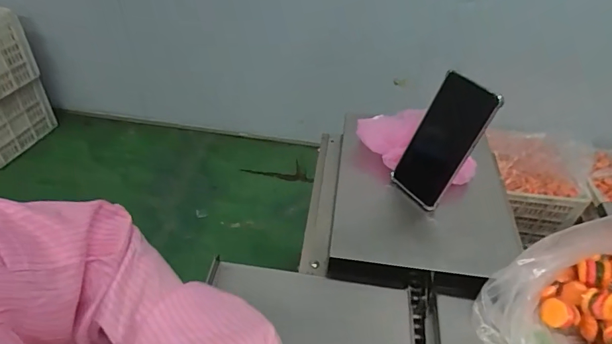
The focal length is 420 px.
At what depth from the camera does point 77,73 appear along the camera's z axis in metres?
1.707

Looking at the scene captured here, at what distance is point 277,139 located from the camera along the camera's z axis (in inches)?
74.24

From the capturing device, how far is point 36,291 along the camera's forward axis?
0.911ft

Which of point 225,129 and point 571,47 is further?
point 225,129

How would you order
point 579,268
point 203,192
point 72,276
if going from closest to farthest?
point 72,276
point 579,268
point 203,192

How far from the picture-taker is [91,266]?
33.5 centimetres

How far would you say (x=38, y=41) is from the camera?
1.670 m

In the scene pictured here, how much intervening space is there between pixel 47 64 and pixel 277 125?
0.989 m

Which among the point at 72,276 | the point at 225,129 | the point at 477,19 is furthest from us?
the point at 225,129

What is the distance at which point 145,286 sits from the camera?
33.4cm

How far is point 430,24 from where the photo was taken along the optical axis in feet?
4.654

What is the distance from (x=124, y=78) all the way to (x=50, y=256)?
147.9cm

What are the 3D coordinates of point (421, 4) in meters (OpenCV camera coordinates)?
(0.359, -0.522, 1.318)

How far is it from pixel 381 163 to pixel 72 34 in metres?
1.419

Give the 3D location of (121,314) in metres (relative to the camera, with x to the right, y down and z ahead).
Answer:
(-0.140, 0.108, 0.322)

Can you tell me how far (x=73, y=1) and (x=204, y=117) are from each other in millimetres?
613

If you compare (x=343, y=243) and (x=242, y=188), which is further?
(x=242, y=188)

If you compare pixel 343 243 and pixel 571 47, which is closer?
pixel 343 243

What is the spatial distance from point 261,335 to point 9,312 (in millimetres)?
163

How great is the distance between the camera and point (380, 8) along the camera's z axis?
1.303 m

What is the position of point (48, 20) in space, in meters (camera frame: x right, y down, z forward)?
(-0.937, -0.549, 1.540)

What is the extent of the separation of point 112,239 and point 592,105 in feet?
6.133

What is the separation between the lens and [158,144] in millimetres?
1854
